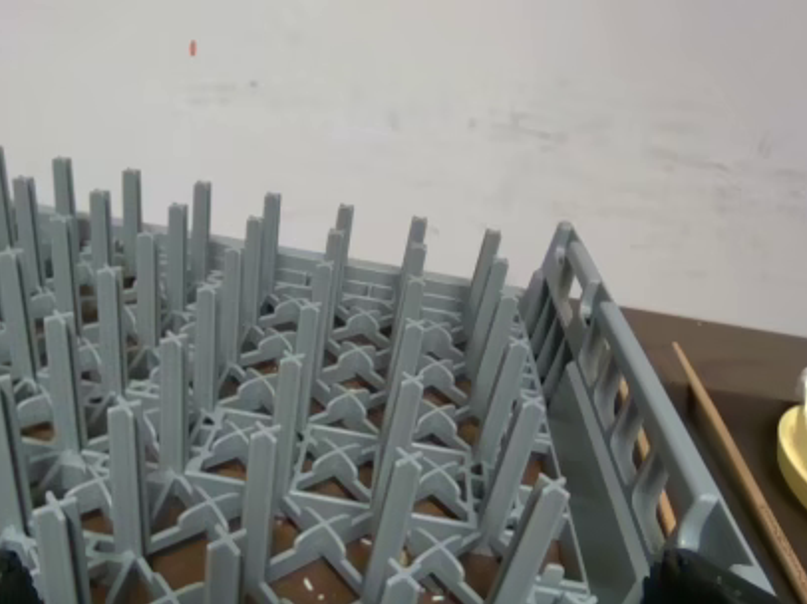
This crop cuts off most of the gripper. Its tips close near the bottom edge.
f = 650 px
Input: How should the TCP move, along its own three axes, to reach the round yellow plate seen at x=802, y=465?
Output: 0.283 m to the right / 0.155 m down / 0.247 m forward
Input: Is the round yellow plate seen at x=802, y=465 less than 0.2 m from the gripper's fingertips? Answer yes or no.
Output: No
